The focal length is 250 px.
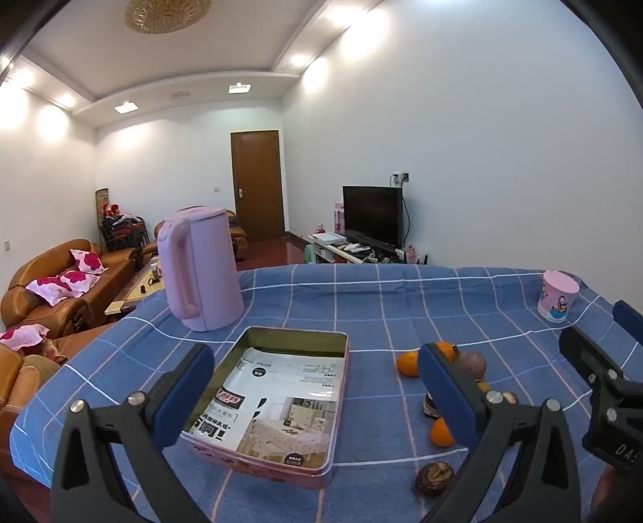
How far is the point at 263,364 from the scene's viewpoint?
0.33 meters

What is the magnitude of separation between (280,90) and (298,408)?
457.5 centimetres

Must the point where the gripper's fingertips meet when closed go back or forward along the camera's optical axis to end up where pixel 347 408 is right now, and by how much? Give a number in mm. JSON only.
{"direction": "forward", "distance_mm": 126}

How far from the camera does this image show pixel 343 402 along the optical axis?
0.26 m

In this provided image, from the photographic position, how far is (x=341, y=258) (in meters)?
2.04

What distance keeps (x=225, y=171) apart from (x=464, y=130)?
380.3cm

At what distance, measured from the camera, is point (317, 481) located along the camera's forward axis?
152mm

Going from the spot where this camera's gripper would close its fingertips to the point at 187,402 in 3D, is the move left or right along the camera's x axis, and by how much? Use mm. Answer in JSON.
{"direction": "left", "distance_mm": 49}

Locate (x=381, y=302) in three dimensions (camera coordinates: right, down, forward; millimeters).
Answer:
(131, 53, 466)

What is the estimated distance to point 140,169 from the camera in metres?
3.14

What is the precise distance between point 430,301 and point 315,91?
3.24 m

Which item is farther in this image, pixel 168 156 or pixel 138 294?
pixel 168 156

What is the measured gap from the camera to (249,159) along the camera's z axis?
12.921 ft

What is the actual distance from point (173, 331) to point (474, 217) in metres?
1.49

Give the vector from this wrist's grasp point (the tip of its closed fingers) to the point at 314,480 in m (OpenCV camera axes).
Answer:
(0.000, 0.134, 0.020)

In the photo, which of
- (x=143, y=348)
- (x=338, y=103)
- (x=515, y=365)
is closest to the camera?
(x=515, y=365)

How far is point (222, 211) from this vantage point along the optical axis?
1.333ft

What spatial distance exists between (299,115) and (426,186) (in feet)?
8.67

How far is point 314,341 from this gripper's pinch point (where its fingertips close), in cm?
21.6

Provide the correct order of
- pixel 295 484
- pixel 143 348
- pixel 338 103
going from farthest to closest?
pixel 338 103, pixel 143 348, pixel 295 484

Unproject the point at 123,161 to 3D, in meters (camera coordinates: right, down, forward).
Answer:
(-3.293, -1.961, 2.952)

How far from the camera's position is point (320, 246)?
2.38m

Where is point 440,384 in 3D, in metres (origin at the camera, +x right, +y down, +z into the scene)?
(0.050, 0.043, 0.082)

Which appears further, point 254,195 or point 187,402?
point 254,195

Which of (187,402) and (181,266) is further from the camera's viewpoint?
(181,266)

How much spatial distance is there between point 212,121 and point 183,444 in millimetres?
4635

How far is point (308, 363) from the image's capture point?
1.095ft
